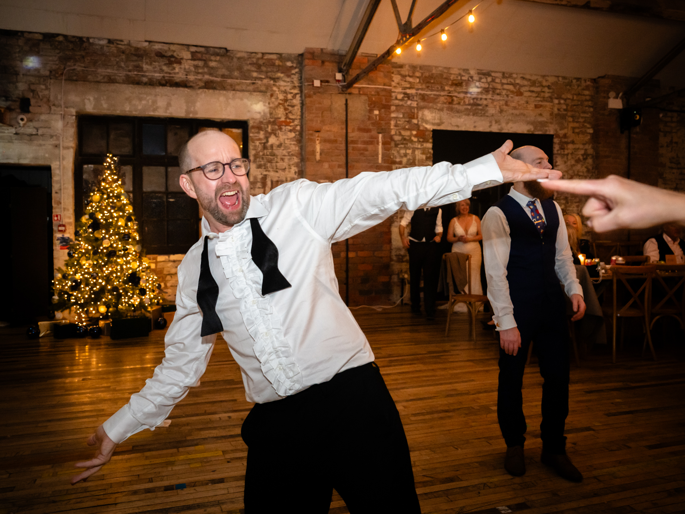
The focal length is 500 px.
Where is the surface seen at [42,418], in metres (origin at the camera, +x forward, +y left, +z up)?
(3.46, 2.04, -1.10)

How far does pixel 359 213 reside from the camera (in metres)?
1.32

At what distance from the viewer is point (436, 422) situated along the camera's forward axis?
3237mm

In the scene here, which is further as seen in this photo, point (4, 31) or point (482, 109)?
point (482, 109)

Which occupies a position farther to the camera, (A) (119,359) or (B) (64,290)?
(B) (64,290)

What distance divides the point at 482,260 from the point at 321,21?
414 cm

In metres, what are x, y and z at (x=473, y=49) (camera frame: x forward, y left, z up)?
(8.05, -2.09, 3.33)

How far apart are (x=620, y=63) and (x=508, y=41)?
7.64 ft

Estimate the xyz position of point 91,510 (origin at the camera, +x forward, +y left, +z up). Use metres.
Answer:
(2.30, 1.14, -1.15)

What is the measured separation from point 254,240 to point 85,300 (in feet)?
19.0

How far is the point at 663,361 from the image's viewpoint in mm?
4689

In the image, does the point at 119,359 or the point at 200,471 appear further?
the point at 119,359

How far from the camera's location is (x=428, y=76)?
27.1ft

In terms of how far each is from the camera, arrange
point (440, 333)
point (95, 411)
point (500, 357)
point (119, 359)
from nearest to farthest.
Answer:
point (500, 357) < point (95, 411) < point (119, 359) < point (440, 333)

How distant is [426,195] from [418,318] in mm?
5920

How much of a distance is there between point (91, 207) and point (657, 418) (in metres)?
6.35

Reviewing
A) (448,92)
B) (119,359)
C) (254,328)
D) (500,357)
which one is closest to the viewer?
(254,328)

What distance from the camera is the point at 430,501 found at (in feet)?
7.58

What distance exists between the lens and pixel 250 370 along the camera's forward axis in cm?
143

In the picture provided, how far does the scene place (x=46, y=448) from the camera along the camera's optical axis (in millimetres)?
2965

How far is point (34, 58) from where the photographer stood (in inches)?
272

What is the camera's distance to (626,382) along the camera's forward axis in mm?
4039

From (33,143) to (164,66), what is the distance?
2.08m
